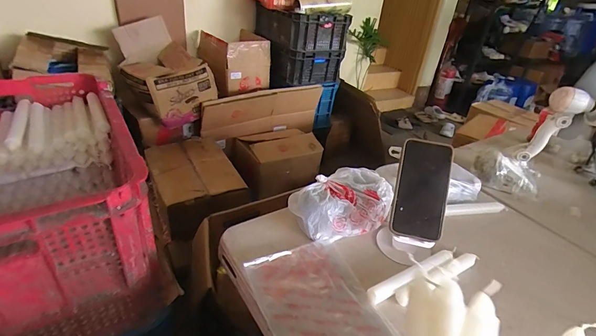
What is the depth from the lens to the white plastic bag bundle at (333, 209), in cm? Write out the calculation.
Edge pixels: (296, 217), (392, 188)
Actual span across the view ≈ 18.4 cm
Span in the image = √((392 − 296)² + (217 − 188)²) = 100 px
Focal length ≈ 320 px
Depth = focal length × actual span / span in the image = 320 × 18.4 / 100 = 58.9 cm
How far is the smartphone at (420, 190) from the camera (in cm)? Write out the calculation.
Edge pixels: (429, 141), (413, 239)
Actual span across the view ≈ 15.9 cm
Span in the image = √((429 − 413)² + (239 − 141)²) = 99 px
Depth = focal length × actual span / span in the image = 320 × 15.9 / 99 = 51.4 cm
